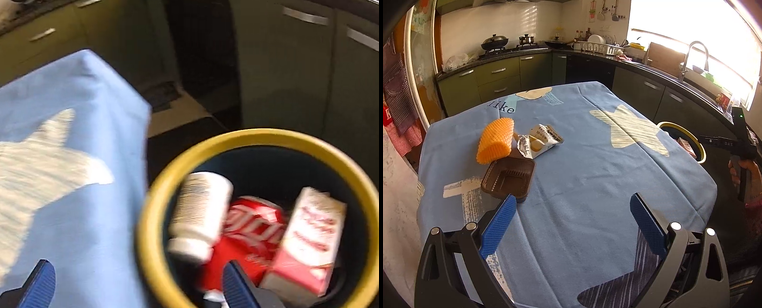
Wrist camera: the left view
Of the surface at (282, 186) and the yellow-rimmed bin @ (362, 189), the camera is farther from the surface at (282, 186).
A string stretched from the white bottle @ (201, 214) to the pink carton @ (305, 246) would measure 10 centimeters.
The distance between the camera and the red can @ (248, 242) comes out to 25 centimeters.
The distance between the lens and the white bottle @ (201, 214) is 25 centimeters.
The pink carton @ (305, 246) appears at a camera distance of 22 centimeters.
From the viewpoint of this photo, the surface at (262, 84) is 83 centimeters away.
From where the picture was taken, the surface at (37, 192) is about 22 centimeters away.
